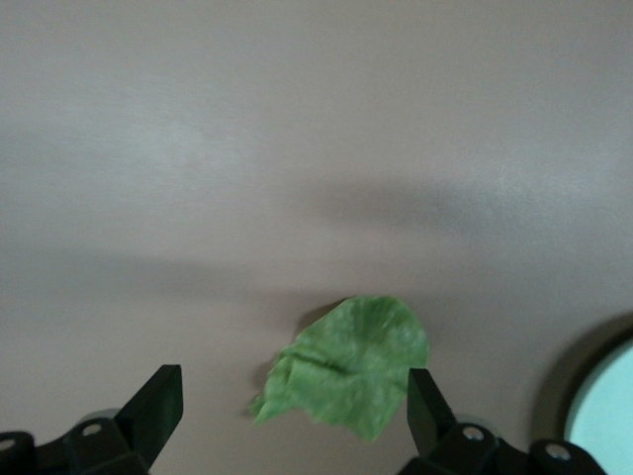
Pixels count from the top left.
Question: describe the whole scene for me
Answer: A crumpled green leafy piece, looks like lettuce or cabbage, lies on a plain greyish surface with soft shadows and a bit of glare. Two black gripper fingers come in from the bottom edge, the right one right by the leaf. Part of a round pale aqua object with a dark rim or shadow shows at the lower right.

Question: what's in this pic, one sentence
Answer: A wrinkled green leaf on a smooth grey surface near two black gripper fingers, with a pale aqua rounded object cut off at the right edge.

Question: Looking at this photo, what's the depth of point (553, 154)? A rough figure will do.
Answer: 11 inches

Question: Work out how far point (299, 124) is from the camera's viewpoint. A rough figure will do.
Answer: 11 inches

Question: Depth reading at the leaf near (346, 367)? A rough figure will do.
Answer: 12 inches

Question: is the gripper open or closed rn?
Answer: open

